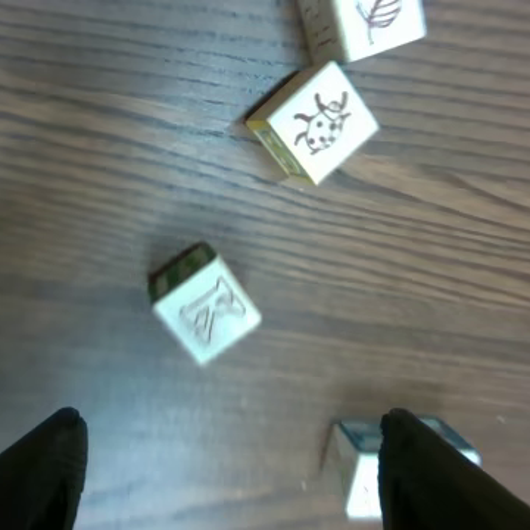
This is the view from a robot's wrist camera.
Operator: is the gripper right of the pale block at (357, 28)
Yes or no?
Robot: no
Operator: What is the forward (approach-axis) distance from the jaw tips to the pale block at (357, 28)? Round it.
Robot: 0.11 meters
